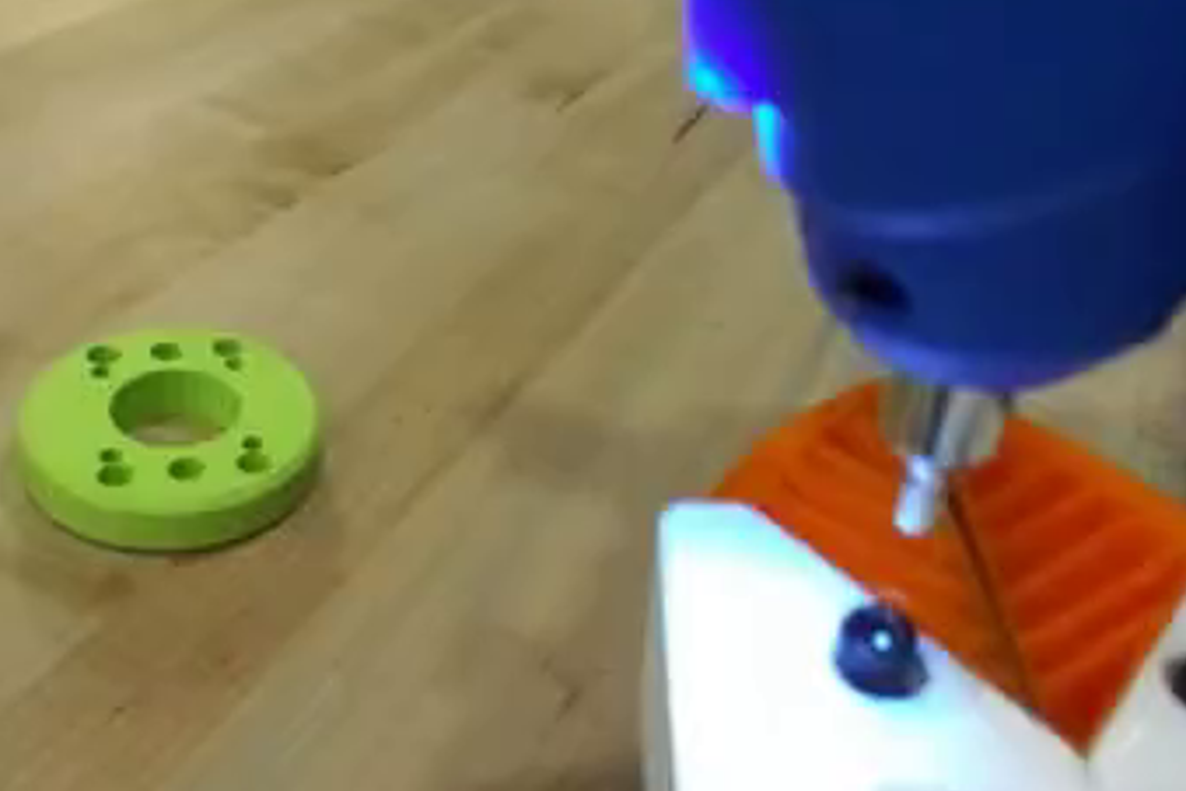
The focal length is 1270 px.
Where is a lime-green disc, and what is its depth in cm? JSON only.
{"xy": [173, 411], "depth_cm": 41.5}
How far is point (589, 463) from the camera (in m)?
0.44
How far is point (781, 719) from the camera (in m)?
0.09
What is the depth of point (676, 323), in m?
0.52
